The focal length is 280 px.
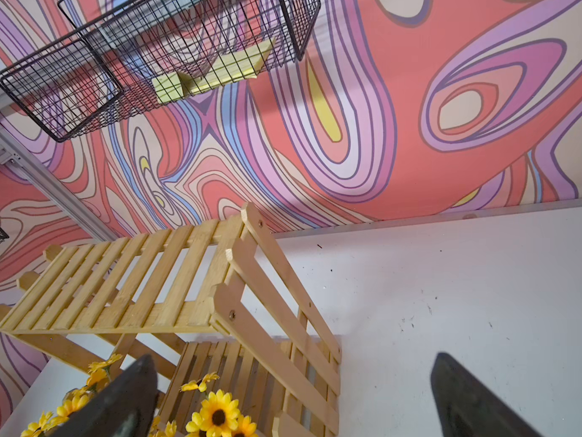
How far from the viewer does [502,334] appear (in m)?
0.37

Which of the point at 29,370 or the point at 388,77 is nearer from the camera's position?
the point at 388,77

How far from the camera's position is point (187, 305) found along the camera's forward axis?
22.5 cm

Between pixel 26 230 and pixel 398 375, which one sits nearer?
pixel 398 375

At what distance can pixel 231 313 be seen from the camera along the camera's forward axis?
0.20 m

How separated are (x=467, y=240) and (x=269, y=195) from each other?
39.5 cm

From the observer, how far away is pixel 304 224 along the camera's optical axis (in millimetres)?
676

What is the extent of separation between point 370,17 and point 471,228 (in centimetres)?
36.0

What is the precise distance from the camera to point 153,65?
0.50 metres

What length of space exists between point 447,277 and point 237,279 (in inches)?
14.42

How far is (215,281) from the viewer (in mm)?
224

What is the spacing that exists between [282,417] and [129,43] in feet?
1.82

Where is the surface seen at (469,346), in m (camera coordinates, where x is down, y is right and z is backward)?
(0.157, 0.238, -0.378)

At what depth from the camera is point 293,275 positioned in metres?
0.31

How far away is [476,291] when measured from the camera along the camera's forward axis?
0.42 metres

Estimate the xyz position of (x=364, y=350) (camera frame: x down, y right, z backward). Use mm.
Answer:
(182, 109, -429)

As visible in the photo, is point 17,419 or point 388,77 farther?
point 17,419

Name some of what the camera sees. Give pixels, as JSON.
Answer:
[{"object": "shelves", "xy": [123, 282]}]
